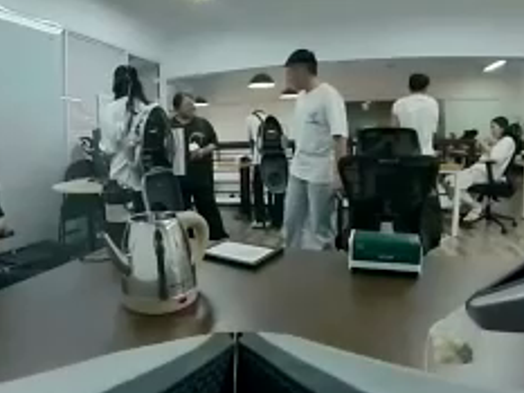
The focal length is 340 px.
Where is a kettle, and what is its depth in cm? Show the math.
Position in the image: (165, 245)
Edges: (113, 262), (199, 262)
Span in the image = 199 - 113 = 86 px
Real span ≈ 16.7 cm
Distance = focal length * real span / span in the image = 340 * 16.7 / 86 = 66.0 cm
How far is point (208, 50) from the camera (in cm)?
520.3
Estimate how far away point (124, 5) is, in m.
4.381
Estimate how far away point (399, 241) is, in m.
0.729
